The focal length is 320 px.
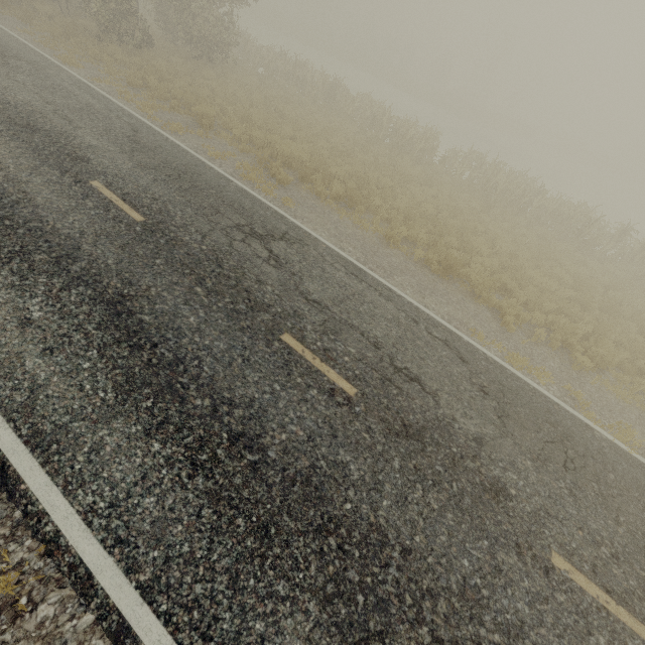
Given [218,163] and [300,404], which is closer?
[300,404]

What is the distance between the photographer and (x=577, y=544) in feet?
15.5

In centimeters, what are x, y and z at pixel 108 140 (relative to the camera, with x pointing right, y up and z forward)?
(-590, 501, 888)

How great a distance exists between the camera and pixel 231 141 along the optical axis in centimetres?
1199

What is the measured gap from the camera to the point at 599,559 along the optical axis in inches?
184

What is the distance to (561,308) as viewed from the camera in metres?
10.5

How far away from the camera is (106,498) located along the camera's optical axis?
3.54 meters

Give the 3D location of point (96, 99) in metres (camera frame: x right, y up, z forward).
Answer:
(-7.51, 7.41, 10.70)

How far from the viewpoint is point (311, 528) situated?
387cm

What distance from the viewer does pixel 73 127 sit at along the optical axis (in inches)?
345

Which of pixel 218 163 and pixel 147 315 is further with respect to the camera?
pixel 218 163

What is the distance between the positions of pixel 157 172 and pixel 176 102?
636cm

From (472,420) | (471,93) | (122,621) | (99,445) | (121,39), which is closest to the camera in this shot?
(122,621)

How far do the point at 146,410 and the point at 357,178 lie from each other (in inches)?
460

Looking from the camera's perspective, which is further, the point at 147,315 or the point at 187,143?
the point at 187,143

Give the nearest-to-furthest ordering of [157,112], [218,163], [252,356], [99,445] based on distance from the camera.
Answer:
1. [99,445]
2. [252,356]
3. [218,163]
4. [157,112]

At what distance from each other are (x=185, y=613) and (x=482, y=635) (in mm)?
3240

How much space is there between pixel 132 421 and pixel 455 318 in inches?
292

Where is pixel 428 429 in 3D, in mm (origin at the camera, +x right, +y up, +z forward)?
(1764, -1781, 5352)

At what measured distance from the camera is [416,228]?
11328mm

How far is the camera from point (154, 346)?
4922 mm

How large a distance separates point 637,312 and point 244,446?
48.3ft
